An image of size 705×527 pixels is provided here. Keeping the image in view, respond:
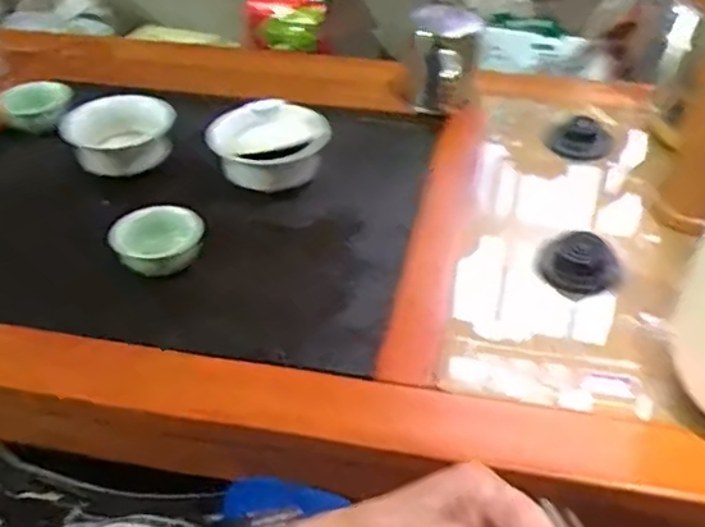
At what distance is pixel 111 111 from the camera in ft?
2.286

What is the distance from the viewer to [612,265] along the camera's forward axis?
1.782 ft

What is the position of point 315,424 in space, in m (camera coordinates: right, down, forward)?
(-0.021, 0.090, 0.450)

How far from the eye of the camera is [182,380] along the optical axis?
0.473m

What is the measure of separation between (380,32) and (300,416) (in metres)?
0.657

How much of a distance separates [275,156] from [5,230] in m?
0.227

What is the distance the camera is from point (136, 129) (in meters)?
0.701

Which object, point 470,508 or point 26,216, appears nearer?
point 470,508

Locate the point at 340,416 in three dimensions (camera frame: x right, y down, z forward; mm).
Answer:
(-6, 86, 453)

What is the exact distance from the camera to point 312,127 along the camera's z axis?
651 millimetres

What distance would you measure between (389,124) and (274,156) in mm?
155

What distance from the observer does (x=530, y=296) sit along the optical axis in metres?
1.280

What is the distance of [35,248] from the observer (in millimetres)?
625

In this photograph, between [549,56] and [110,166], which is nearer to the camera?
[110,166]

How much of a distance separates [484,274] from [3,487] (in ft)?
2.798

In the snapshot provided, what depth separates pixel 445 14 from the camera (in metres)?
0.714

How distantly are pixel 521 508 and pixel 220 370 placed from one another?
199 millimetres

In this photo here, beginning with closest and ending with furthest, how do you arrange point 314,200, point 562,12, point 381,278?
point 381,278, point 314,200, point 562,12

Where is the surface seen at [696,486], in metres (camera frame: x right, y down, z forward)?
(0.182, 0.118, 0.419)

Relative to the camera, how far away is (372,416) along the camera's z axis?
45.4cm

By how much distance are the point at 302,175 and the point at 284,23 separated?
364 mm

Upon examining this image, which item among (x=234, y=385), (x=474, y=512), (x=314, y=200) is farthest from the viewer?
(x=314, y=200)
